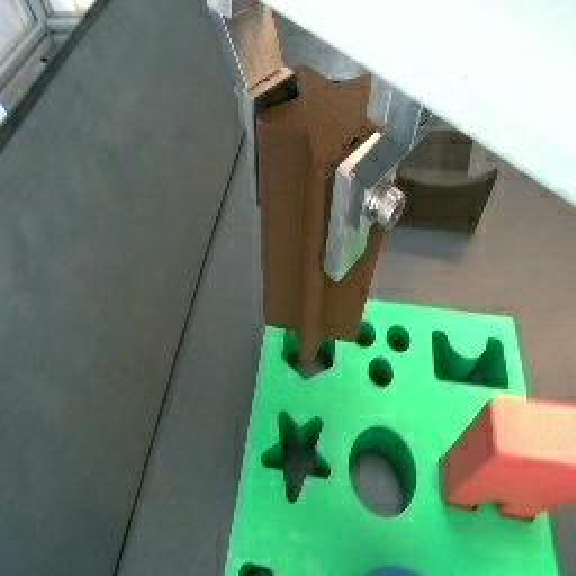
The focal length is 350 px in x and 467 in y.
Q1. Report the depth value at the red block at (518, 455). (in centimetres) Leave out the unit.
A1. 18.1

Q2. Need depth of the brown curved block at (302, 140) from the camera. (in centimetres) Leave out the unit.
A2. 13.4

